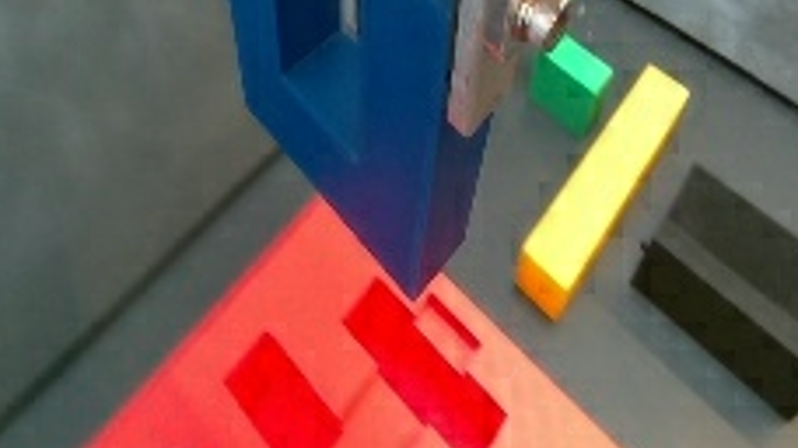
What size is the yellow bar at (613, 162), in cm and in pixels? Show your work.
Actual size ~ 20.3 cm
Opposite edges: (532, 297), (666, 75)
Size in pixels = sqrt((666 - 532)**2 + (297 - 75)**2) = 259 px
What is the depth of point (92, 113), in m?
0.396
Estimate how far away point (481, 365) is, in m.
0.332
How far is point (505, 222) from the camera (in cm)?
44.9
